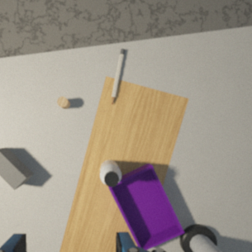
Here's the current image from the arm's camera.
**Distance and direction, both horizontal and vertical, from the gripper's aim to the cylinder at pixel x=63, y=103?**
5.7cm left and 13.8cm up, then it's aligned.

**How far forward must the end effector still travel before its fingertips come level with the cylinder at pixel x=63, y=103?**
39.0cm more.

**Exercise: find the lateral displacement from the fingertips to the bottle at pixel x=110, y=173.**
It's 4.8cm right.

**Sideways, where's the block at pixel x=9, y=167 compared to the fingertips?**
Maybe 18.2cm left.

**What's the range from the camera to the block at pixel x=9, y=167?**
It's 52.0cm away.

**Distance from the jaw tips to the bottle at pixel x=110, y=173 along the approach axis?**
That'd be 27.8cm.

